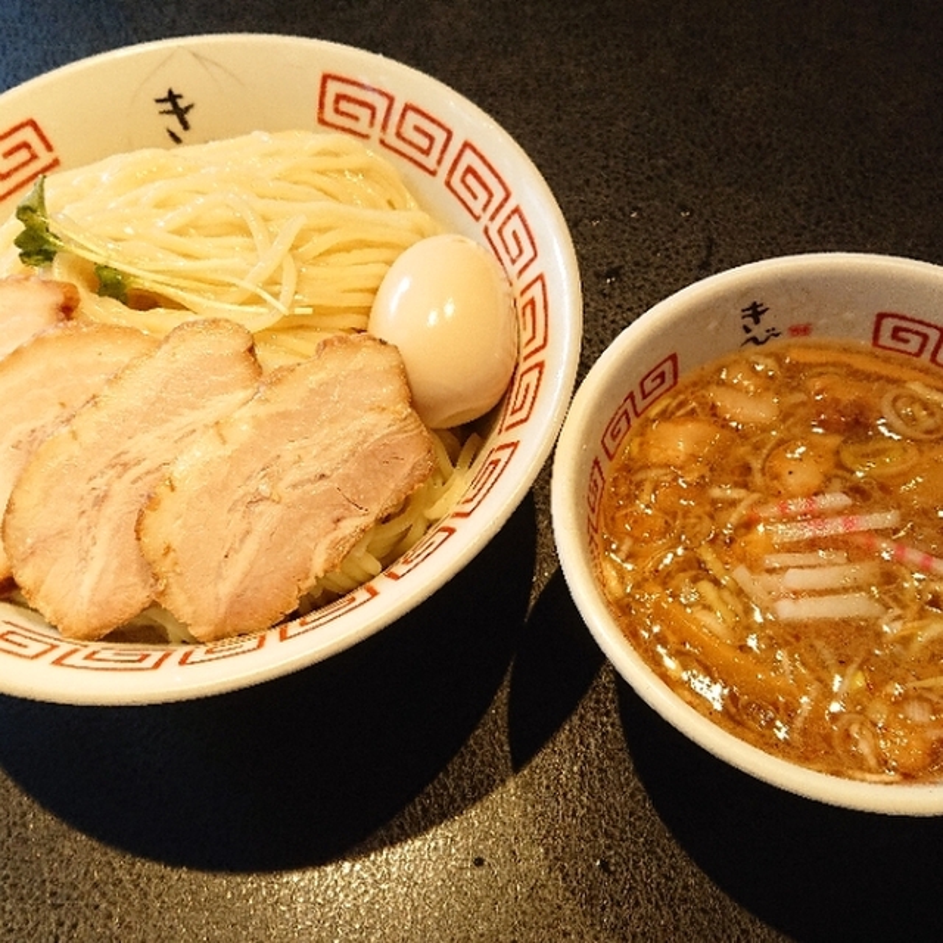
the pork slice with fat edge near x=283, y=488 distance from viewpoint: 35.4 centimeters.
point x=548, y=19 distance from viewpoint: 52.0 centimeters.
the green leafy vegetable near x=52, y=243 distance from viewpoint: 38.6 centimeters.
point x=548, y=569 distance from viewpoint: 39.0 centimeters.
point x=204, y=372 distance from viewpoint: 36.1 centimeters.
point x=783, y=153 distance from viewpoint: 47.9 centimeters.
